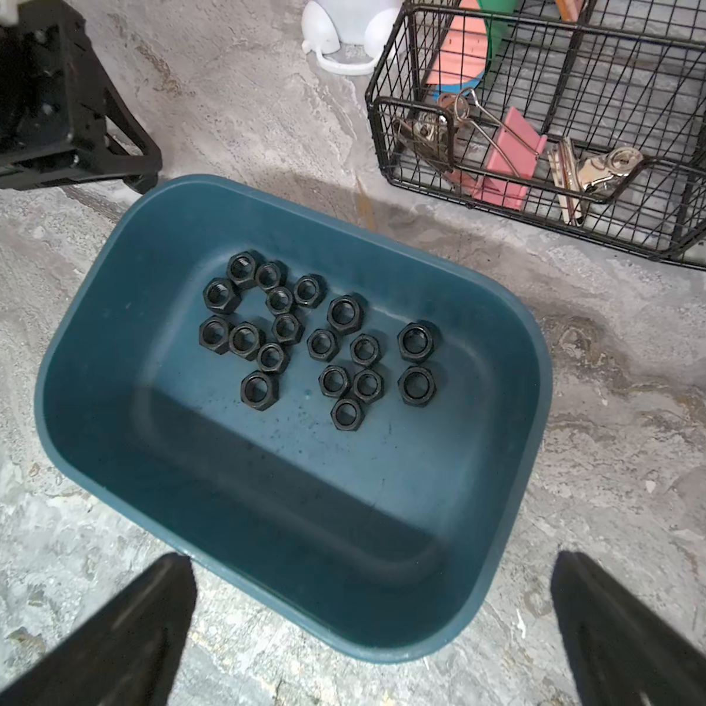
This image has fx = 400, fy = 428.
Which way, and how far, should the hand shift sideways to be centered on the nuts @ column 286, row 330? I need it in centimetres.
left by 6.2 cm
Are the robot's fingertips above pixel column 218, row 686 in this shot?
yes
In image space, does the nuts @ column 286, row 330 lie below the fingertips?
no
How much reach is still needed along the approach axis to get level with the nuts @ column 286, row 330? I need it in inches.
6.9 in
